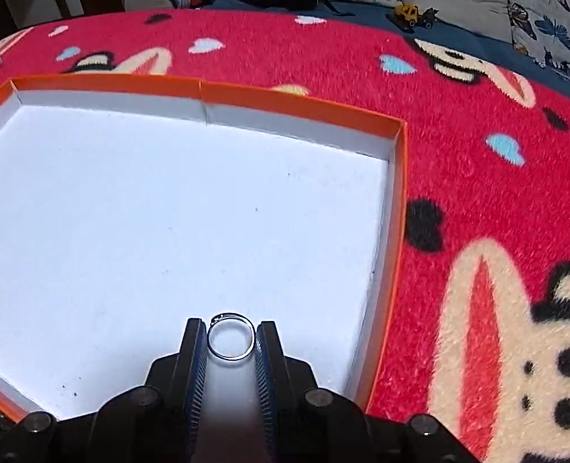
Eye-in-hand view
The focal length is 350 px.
From the viewpoint of this photo, point column 83, row 225 is 163 mm away.
Point column 223, row 248 sits 159 mm from the camera.
Along the camera's viewing axis, point column 50, row 230 is 160 mm out.
Going straight from point column 9, row 219 to point column 83, row 225 covers 60 mm.
Along the camera's viewing axis, point column 446, row 313 is 148 mm out.
Comparing how far point column 9, row 219 and point column 259, row 447 are from the camera, the nearer is point column 259, row 447.
The camera depth at point column 422, row 229 is 173 mm.
The distance from point column 422, row 229 to point column 446, row 313 is 46 mm.
